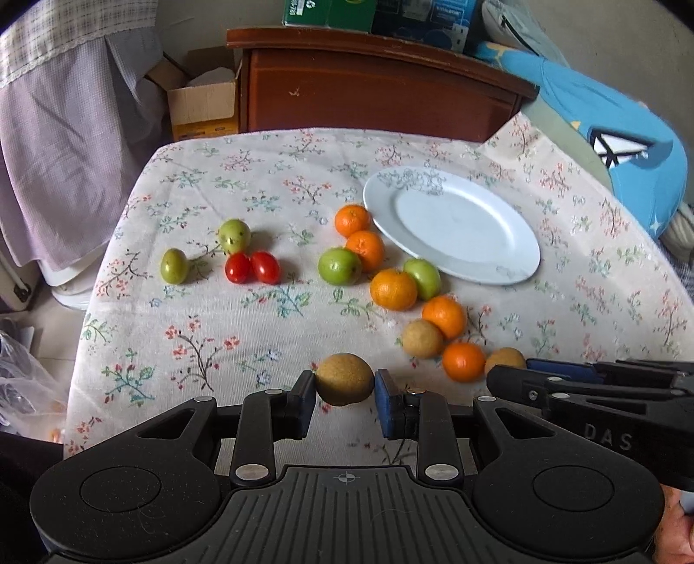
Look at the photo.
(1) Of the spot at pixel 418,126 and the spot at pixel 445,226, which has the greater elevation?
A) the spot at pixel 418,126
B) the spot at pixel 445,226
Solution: A) the spot at pixel 418,126
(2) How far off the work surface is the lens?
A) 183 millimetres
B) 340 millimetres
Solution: A) 183 millimetres
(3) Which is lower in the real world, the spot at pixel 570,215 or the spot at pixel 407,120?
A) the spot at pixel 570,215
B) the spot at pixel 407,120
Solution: A) the spot at pixel 570,215
